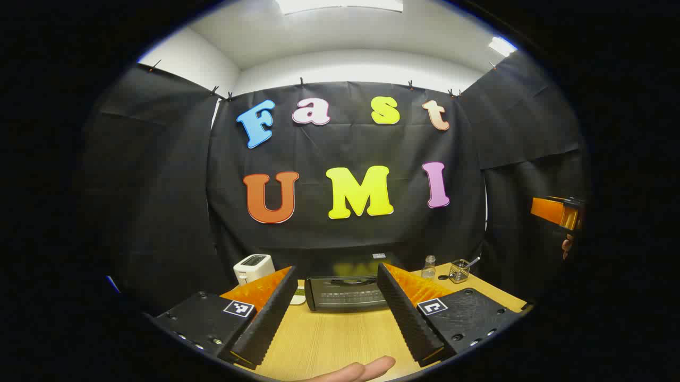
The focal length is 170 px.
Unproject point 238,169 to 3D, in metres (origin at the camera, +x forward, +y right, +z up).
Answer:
(0.822, -0.547, 0.155)

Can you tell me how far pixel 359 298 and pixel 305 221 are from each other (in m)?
0.489

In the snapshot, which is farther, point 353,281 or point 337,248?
point 337,248

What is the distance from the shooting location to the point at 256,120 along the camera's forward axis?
2.742 ft

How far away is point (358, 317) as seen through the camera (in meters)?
0.431

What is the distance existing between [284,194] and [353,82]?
92.2 cm

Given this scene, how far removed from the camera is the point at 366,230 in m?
0.820

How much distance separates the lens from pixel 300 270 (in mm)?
800

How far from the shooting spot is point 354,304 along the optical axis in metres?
0.458

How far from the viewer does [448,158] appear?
841mm

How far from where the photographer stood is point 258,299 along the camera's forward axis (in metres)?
0.080

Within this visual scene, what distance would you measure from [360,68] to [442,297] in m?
1.471

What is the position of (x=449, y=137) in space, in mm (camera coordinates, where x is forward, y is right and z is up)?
(844, 706, 403)

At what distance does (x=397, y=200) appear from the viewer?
0.843 m

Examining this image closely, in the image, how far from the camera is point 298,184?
0.833 meters

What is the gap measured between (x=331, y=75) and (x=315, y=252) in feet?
4.285

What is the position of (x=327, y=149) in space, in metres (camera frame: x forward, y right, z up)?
(0.857, -0.051, 0.265)

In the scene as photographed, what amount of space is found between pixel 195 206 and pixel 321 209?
0.684 meters

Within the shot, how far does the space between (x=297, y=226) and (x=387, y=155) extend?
63.0 cm

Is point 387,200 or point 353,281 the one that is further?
point 387,200

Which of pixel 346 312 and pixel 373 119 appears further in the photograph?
pixel 373 119
